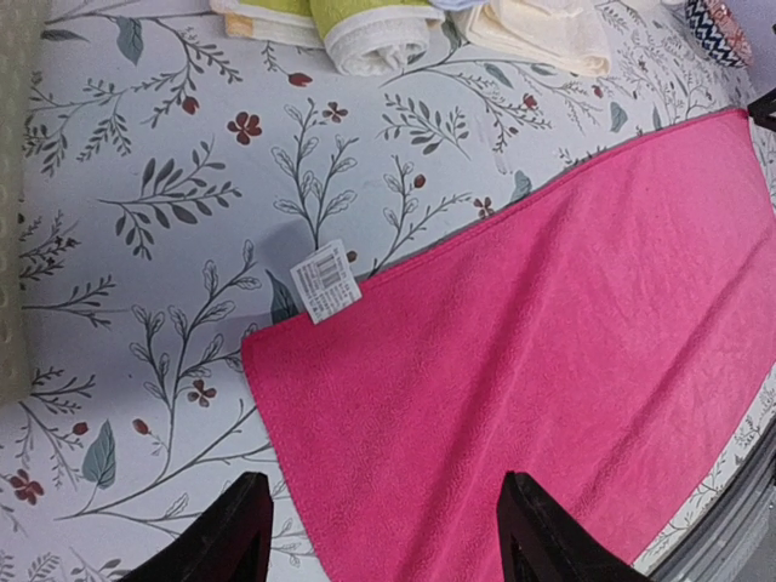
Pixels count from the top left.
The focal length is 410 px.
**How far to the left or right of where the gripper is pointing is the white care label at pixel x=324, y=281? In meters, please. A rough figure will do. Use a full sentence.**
Relative to the jaws, the side-to-side position of the white care label at pixel x=324, y=281 is 0.03 m to the left.

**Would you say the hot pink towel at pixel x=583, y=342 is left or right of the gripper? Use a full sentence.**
From the hand's current position, the hot pink towel at pixel x=583, y=342 is to the right.

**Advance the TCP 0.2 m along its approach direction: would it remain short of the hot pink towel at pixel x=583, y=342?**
no

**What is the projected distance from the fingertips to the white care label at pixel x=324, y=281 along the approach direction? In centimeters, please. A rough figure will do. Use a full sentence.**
The approach-axis offset between the TCP and the white care label at pixel x=324, y=281 is 10 cm.

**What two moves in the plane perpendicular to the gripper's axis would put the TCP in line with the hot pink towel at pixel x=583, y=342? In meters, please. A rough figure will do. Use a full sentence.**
In the end effector's frame, pointing the fingers straight at the hot pink towel at pixel x=583, y=342 calls for a shift of 0.12 m to the right and 0.04 m down.

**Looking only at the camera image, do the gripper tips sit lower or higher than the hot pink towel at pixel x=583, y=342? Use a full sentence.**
The gripper tips are lower in the camera image.

